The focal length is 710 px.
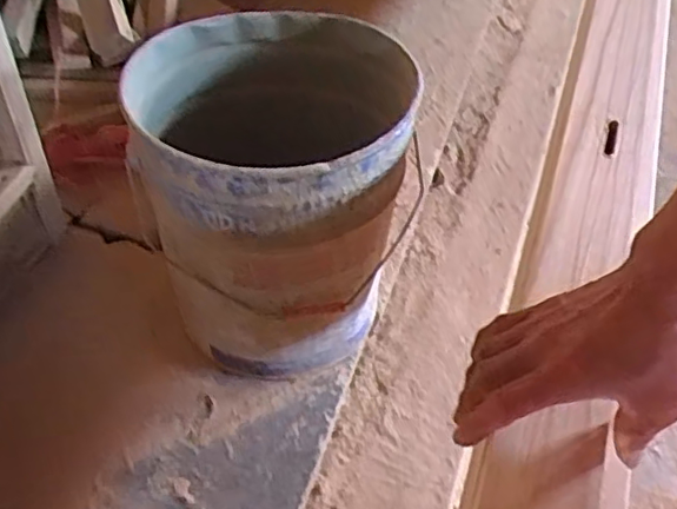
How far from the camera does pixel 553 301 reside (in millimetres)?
481

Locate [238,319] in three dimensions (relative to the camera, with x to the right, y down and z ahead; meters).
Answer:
(-0.113, 0.074, 0.809)

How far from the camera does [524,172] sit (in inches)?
50.69

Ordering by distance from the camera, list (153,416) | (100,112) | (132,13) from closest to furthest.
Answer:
(153,416)
(100,112)
(132,13)

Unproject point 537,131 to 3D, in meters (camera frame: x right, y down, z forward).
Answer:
(0.377, -0.233, 1.353)

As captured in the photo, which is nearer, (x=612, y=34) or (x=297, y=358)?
(x=612, y=34)

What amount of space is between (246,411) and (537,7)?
3.935ft

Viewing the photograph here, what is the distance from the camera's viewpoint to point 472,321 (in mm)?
1082

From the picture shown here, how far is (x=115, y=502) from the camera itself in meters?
0.799

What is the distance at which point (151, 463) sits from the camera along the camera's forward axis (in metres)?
0.828

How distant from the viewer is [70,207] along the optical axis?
3.528 feet

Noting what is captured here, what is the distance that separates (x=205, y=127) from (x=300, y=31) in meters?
0.168

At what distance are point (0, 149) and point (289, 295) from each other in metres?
0.451

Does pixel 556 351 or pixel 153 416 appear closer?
pixel 556 351

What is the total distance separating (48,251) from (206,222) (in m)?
0.409

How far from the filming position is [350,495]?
892mm

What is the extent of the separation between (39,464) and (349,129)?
536mm

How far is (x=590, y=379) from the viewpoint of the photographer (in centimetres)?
43.1

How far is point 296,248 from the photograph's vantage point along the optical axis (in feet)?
2.386

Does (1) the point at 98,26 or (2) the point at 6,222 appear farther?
(1) the point at 98,26

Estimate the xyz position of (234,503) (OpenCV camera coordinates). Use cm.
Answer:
(-11.6, 27.9, 80.4)

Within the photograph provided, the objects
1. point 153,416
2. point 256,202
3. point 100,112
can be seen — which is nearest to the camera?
point 256,202

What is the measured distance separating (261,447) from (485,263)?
1.571 feet
